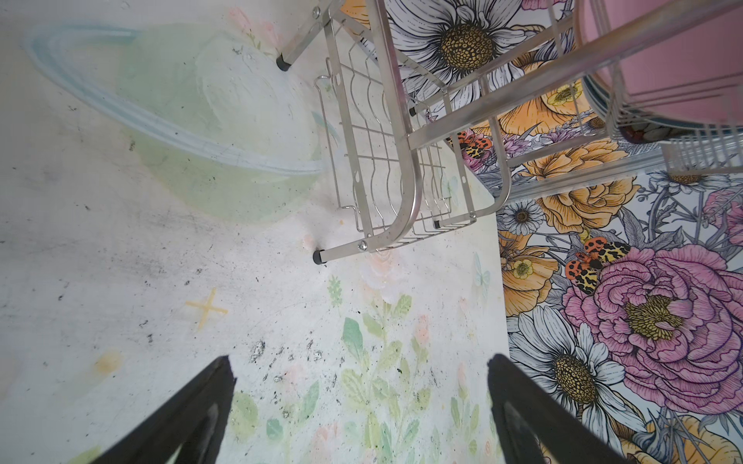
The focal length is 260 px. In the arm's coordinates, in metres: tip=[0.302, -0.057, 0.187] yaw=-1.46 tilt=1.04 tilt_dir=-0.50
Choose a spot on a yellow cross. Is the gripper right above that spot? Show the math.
Yellow cross: at (199, 305)
Spot straight below the gripper: (205, 342)
Offset right in the picture ≈ -0.009 m
Offset up in the picture ≈ 0.027 m
Picture right, in the arm's axes = (cos(yaw), sin(yaw)) = (cos(-1.46), sin(-1.46)) = (0.111, -0.994)
Picture up, in the arm's axes = (-sin(yaw), cos(yaw)) = (0.994, 0.111)
Move = offset right · picture right + offset up · picture up = -0.009 · (0.111, -0.994) + 0.027 · (0.994, 0.111) = (0.026, 0.012) m
Goal = tip + move = (0.302, -0.057) + (0.026, 0.012) = (0.328, -0.045) m
Length of the move = √(0.026² + 0.012²) = 0.029 m
Lined up (within 0.02 m)? 0.029 ≥ 0.02, so no
